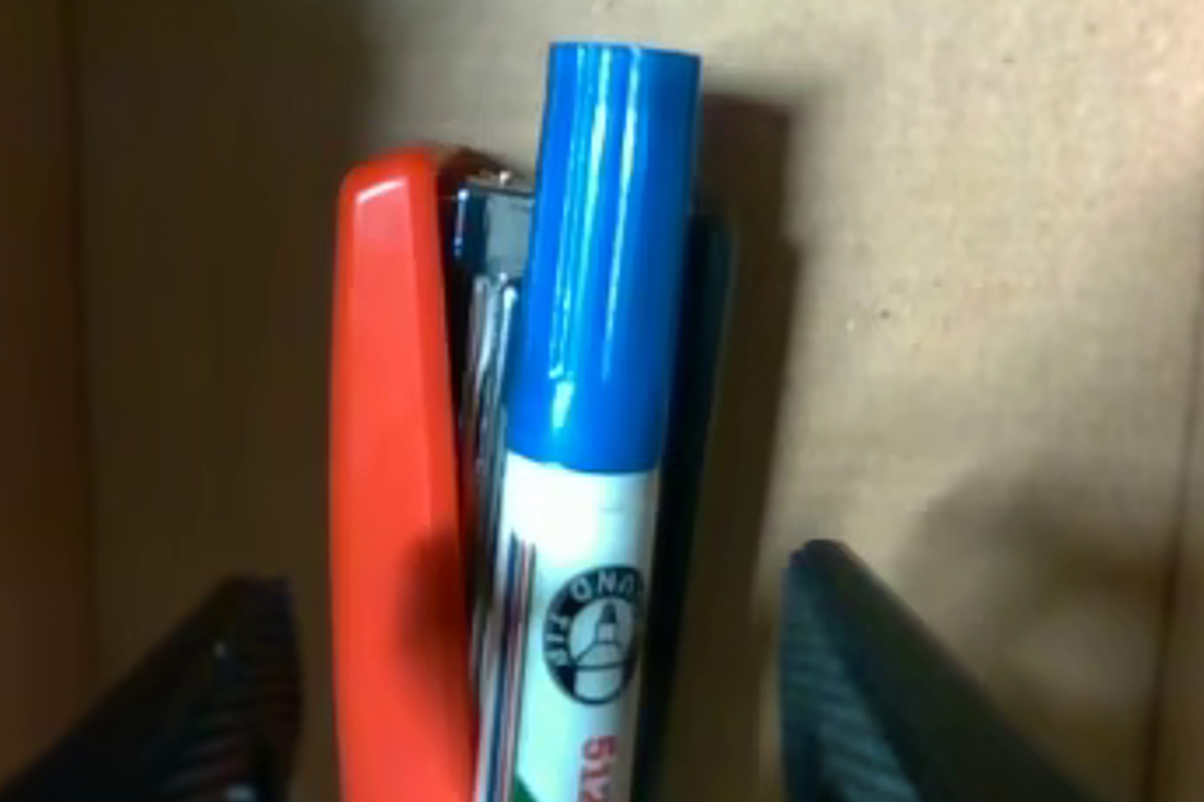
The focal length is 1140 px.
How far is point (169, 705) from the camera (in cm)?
7.1
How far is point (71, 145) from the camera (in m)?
0.14
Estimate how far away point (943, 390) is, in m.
0.13
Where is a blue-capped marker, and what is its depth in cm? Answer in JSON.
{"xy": [600, 292], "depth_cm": 10.1}
